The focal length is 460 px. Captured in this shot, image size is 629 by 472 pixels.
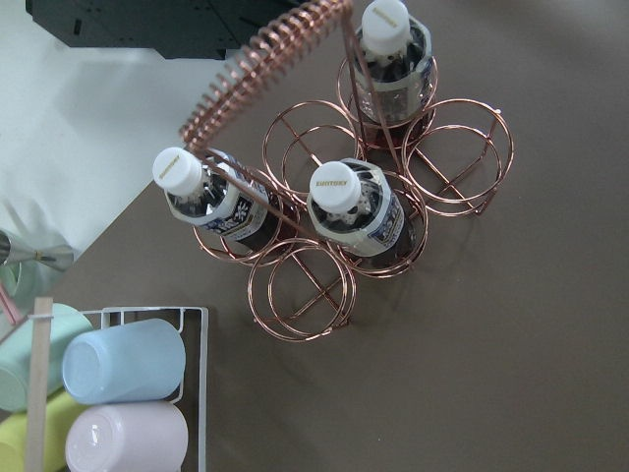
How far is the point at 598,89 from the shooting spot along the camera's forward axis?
475 mm

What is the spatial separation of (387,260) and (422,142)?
147 millimetres

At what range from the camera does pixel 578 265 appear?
1.479ft

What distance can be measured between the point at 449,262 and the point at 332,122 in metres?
0.20

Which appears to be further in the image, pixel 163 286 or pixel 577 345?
pixel 163 286

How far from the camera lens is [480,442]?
440 mm

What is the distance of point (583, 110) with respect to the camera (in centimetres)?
47.4

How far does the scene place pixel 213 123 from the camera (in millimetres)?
272

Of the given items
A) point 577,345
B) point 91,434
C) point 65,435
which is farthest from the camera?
point 577,345

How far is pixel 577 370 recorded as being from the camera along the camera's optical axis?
1.428 feet

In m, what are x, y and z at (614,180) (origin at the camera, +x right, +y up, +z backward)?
(0.301, 0.058, -0.457)

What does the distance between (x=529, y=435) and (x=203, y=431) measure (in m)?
0.33

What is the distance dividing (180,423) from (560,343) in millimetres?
382

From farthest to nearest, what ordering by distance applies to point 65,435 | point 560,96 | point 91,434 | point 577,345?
point 560,96 > point 577,345 > point 65,435 > point 91,434

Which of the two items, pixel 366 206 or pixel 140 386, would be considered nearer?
pixel 366 206

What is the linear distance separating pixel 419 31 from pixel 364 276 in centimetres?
24.1

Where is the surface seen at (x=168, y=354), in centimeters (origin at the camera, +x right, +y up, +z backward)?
(-14.8, -11.7, -46.3)

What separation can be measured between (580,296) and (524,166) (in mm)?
141

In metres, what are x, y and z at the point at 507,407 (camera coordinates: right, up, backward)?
(0.186, -0.163, -0.441)

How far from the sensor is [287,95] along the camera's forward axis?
53.7 cm

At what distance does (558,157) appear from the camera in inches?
18.54

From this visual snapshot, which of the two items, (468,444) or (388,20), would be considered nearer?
(388,20)

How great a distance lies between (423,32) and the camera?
37.0 cm
